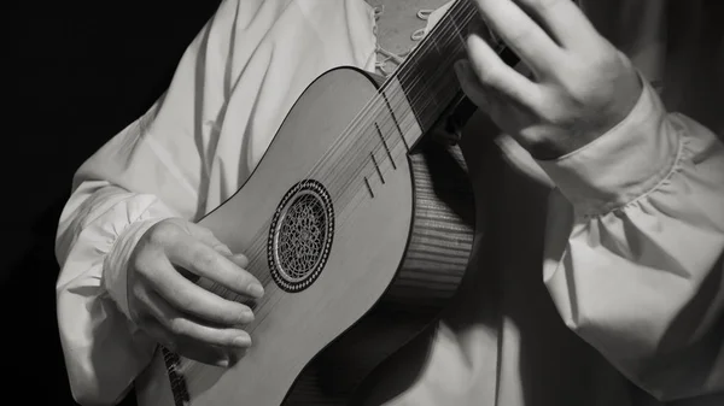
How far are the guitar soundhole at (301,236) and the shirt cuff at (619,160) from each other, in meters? 0.306 m.
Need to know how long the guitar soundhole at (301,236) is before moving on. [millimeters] 95 mm.
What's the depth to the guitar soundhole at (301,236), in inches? 47.9 in.
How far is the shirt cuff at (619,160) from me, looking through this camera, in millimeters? 1024 mm.
